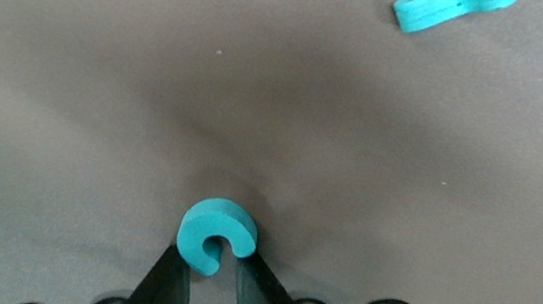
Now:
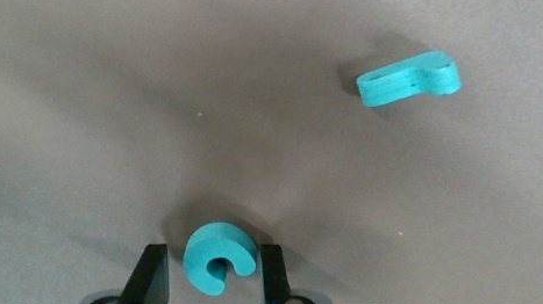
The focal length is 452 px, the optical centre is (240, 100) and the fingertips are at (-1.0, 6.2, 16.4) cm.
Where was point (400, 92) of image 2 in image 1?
[445, 13]
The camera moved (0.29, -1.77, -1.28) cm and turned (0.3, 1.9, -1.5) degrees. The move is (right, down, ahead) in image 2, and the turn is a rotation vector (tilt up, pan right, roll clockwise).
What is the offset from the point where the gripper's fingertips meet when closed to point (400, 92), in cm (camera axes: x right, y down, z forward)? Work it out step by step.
Match in image 1: (445, 13)
Lens distortion: small
Corrected for the turn = (445, 13) rotated by (-0.3, -1.9, 1.5) degrees = (429, 22)
Shift in y = 22 − 92 = -70 px
Pixels from centre = 22 − 100 = -78 px
Depth = (focal length × move down − pixels from centre × move ahead) / shift = (452 × (-1.77) − (-78) × (-1.28)) / (-70) = (-800.04 − 99.84) / (-70) = -899.88 / (-70) = 12.9 cm
Right of the camera = (x − centre x) × depth / focal length = (400 − 240) × 12.9 / 452 = 4.6 cm
Down from the camera = (y − centre y) × depth / focal length = (92 − 100) × 12.9 / 452 = -0.2 cm
Offset = (right, down, depth) − fingertips = (4.6, -0.2, 12.9) − (-1.0, 6.2, 16.4) = (5.6, -6.4, -3.5) cm
If I closed now, would that point be between the fingertips? no
